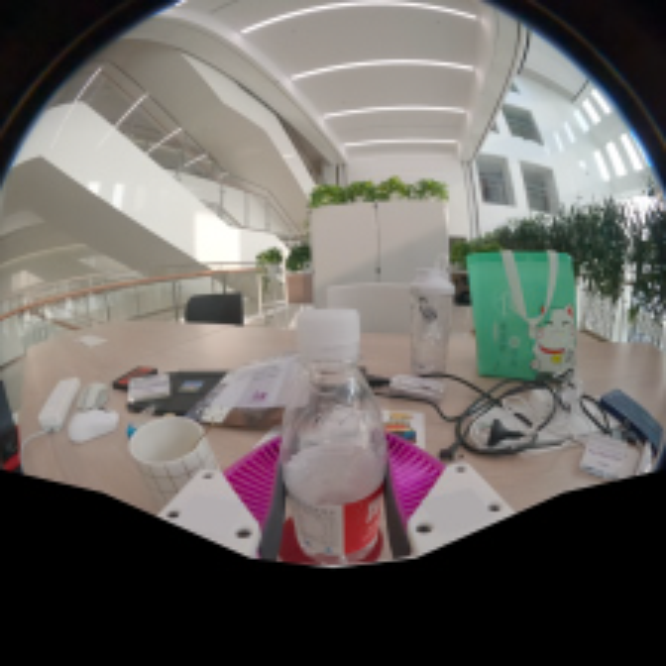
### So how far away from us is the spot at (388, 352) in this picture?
64.5cm

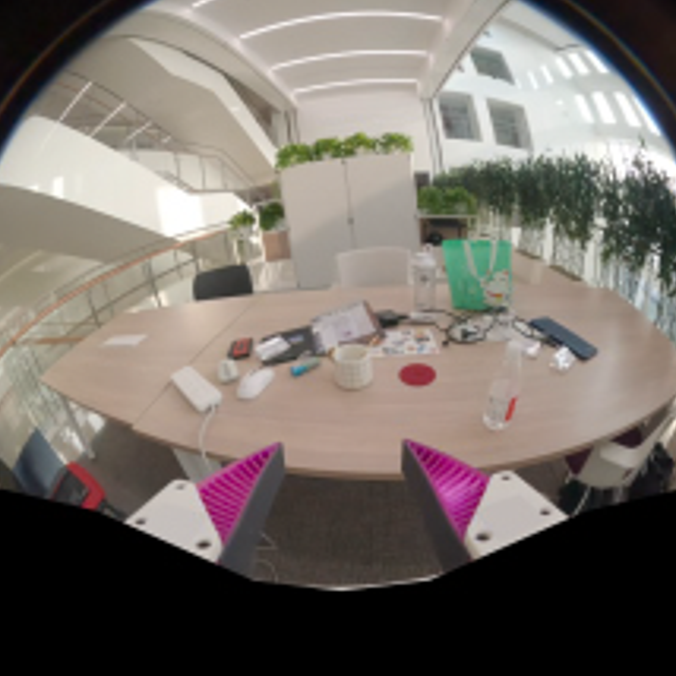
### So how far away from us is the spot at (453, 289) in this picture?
91.2cm

